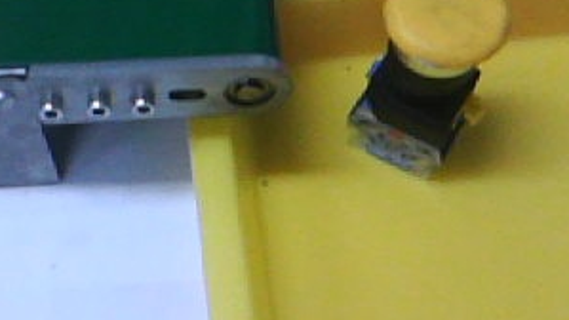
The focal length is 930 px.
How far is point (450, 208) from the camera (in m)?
0.335
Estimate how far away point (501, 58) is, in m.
0.364
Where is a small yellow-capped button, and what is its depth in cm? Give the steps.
Position in the image: (446, 14)
Edges: (385, 20), (507, 20)
Size in pixels = 507 - 385 = 122 px
Physical size ~ 3.5 cm
Depth = focal length * physical size / size in pixels = 930 * 3.5 / 122 = 26.7 cm
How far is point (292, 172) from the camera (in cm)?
34.4
